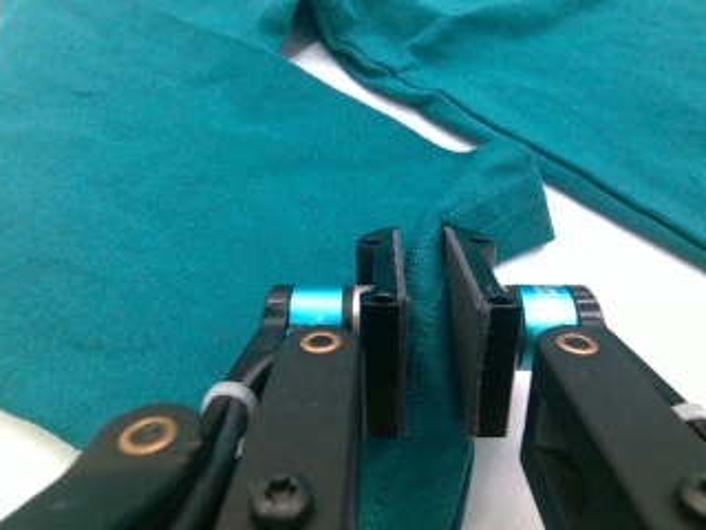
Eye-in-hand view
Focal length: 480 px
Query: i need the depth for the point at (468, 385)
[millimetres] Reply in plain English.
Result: Measured from the camera, the point at (468, 385) is 81 millimetres away.
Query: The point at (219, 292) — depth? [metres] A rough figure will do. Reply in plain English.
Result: From the viewpoint of this photo, the point at (219, 292) is 0.12 metres away.
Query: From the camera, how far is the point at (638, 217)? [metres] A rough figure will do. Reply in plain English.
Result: The point at (638, 217) is at a depth of 0.12 metres.
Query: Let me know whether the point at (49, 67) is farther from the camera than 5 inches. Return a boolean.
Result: True
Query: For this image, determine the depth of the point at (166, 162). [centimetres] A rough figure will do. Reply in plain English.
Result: Seen from the camera, the point at (166, 162) lies at a depth of 14 centimetres.
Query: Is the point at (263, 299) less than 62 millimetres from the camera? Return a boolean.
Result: False
